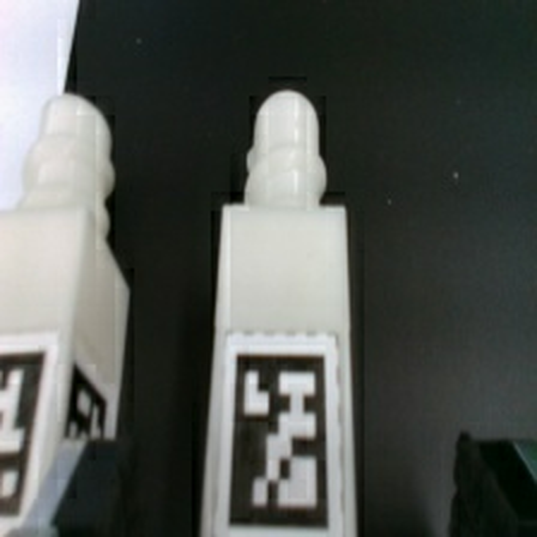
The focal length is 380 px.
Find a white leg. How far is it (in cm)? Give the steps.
Location: (288, 312)
Edge pixels: (216, 314), (348, 314)
Apparent size = 348 - 216 = 132 px
True size: about 3.0 cm
Depth = focal length * true size / apparent size = 380 * 3.0 / 132 = 8.6 cm
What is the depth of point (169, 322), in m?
0.118
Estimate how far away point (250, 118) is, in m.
0.138
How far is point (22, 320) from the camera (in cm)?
8.5
